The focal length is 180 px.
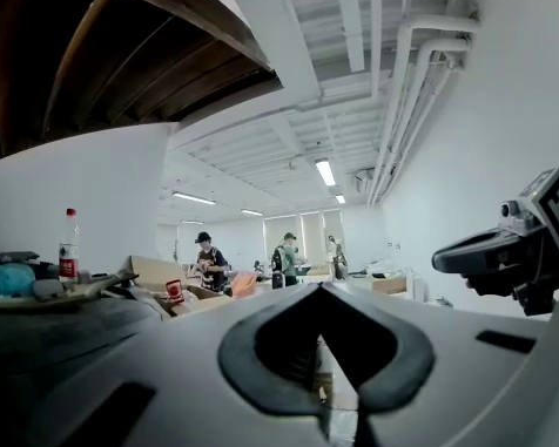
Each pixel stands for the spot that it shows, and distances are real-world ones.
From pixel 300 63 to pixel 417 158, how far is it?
2090 mm

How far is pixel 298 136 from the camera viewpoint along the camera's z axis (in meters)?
2.254

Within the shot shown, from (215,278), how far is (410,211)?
3.333m

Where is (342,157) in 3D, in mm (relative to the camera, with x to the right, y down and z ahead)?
(1107, -1183, 2880)

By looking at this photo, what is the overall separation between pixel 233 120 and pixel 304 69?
2.825 ft

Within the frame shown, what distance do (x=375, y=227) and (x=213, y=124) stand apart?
4896 mm

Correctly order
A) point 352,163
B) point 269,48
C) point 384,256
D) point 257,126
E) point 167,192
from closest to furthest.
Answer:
point 269,48, point 257,126, point 352,163, point 167,192, point 384,256

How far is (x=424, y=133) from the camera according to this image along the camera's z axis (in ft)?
5.034

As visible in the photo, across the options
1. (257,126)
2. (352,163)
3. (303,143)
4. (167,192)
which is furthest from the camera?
(167,192)

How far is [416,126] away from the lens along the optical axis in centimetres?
129.4

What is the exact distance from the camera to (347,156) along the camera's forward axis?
9.251ft

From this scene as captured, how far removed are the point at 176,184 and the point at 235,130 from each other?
242.9cm

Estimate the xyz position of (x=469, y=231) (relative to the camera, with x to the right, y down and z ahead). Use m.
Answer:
(1.607, 0.137, 0.999)

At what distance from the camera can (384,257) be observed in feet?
15.272

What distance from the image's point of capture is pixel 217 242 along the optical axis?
20.530 ft

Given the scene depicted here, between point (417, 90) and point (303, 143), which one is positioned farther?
point (303, 143)

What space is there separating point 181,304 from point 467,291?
2305mm

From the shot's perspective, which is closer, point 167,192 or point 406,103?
point 406,103

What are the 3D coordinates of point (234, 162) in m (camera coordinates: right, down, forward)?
(-0.824, -1.056, 3.034)

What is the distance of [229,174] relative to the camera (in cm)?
348.7

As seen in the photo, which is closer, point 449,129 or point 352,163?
point 449,129

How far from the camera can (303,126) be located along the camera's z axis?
200.4cm

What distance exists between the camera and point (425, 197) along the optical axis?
6.011 ft
